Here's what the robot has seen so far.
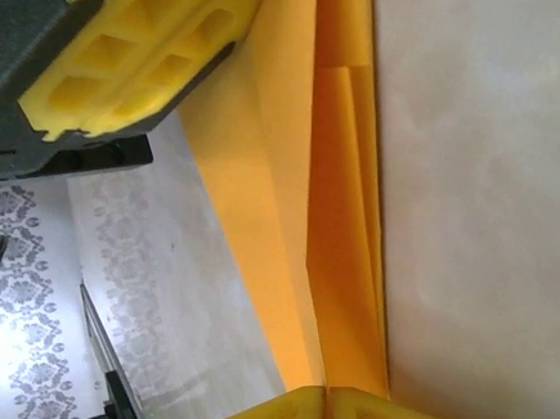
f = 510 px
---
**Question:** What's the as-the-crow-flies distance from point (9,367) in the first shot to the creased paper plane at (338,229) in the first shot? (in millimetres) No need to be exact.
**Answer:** 719 millimetres.

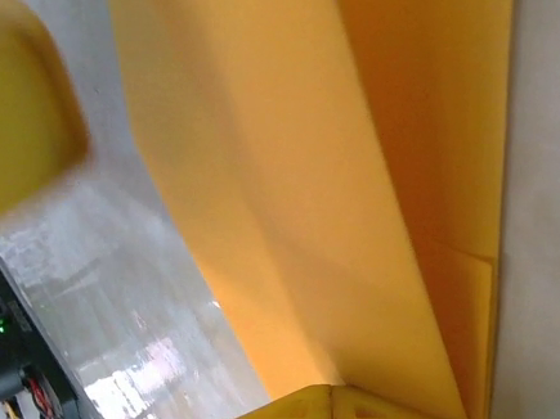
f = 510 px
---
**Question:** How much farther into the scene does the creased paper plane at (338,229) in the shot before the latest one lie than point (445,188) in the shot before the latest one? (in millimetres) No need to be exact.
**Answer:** 24 millimetres.

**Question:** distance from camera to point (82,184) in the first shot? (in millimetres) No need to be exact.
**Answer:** 485 millimetres.

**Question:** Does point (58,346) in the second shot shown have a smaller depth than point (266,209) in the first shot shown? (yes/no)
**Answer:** No.

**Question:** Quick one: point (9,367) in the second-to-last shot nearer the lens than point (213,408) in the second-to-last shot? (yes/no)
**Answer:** No.

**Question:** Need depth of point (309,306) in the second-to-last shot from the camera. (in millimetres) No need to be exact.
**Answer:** 106 millimetres.

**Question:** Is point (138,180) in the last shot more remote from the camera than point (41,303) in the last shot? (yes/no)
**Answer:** No.

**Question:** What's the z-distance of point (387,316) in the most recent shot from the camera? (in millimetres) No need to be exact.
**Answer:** 73 millimetres.

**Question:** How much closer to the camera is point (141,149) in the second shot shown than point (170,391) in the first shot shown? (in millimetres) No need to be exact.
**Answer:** 150 millimetres.

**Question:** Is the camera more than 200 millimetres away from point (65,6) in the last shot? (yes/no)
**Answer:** No.

